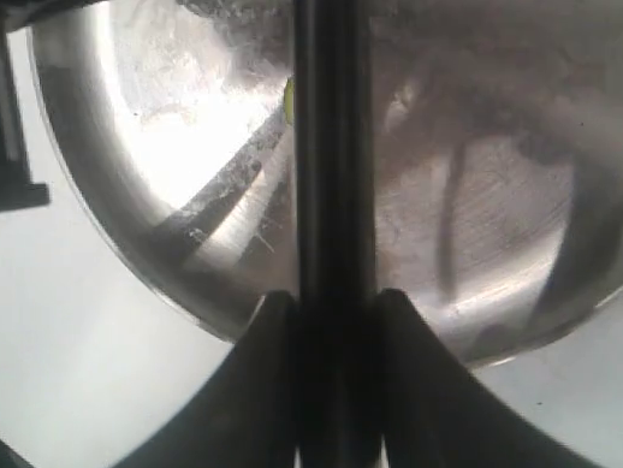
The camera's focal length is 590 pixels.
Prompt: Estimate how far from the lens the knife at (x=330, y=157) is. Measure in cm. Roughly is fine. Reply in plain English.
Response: Looks like 10 cm.

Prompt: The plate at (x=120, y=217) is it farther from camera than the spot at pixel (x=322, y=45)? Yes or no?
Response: Yes

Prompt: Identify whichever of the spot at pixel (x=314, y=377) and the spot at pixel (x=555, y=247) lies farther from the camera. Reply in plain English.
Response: The spot at pixel (x=555, y=247), I'd say.

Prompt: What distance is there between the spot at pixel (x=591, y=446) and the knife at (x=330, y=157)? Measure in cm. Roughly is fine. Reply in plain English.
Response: The distance is about 16 cm.

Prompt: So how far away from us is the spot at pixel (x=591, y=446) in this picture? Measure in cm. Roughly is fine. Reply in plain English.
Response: Maybe 21 cm.

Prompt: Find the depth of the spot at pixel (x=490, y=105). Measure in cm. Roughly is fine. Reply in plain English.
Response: About 20 cm.

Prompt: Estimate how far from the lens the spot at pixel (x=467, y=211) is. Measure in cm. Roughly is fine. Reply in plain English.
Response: 20 cm or so.

